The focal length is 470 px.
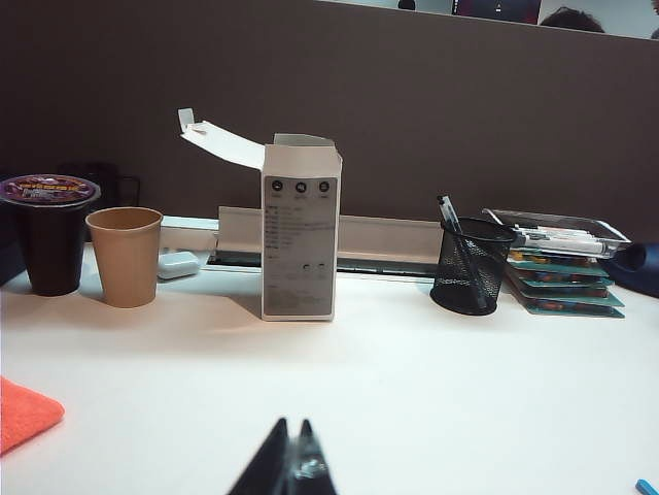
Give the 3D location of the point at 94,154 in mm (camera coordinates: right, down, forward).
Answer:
(-354, -137, 683)

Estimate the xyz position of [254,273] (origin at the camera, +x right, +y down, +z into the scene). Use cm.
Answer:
(-11.0, 3.3, 61.6)

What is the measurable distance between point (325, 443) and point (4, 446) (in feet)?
0.718

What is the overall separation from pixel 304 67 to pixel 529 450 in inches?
21.06

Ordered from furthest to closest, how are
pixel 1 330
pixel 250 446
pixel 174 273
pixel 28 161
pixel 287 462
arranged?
pixel 28 161, pixel 174 273, pixel 1 330, pixel 250 446, pixel 287 462

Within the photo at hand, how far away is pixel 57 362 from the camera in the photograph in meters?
0.411

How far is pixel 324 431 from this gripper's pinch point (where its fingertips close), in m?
0.286

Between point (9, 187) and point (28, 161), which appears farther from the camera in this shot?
point (28, 161)

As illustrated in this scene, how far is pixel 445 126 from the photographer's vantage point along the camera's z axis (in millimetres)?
694

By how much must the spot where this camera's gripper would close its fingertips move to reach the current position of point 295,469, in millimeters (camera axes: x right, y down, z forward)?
(1, 2, -10)

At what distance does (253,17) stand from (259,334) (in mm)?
421

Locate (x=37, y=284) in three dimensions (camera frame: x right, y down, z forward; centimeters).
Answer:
(-32.4, 3.8, 50.7)

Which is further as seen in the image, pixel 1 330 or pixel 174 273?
pixel 174 273

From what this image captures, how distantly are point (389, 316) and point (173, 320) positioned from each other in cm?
23.7

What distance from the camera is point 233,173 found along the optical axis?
0.706m

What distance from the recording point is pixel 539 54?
661 mm

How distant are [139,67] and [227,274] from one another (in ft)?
1.015

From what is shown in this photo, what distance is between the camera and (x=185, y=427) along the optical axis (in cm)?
35.3

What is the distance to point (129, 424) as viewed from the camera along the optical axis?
1.149 ft

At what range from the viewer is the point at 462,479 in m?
0.331

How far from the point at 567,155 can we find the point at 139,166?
2.124 feet

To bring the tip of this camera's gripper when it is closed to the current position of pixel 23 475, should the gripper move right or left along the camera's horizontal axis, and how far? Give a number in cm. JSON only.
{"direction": "left", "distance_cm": 19.4}

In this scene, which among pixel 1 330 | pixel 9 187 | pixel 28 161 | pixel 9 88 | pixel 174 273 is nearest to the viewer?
pixel 1 330

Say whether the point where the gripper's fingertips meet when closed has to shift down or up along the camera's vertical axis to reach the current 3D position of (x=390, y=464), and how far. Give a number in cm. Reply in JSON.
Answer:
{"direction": "down", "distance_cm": 11.7}

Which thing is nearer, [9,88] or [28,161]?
[9,88]

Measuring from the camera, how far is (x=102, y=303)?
50.9 centimetres

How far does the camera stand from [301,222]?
46.8 cm
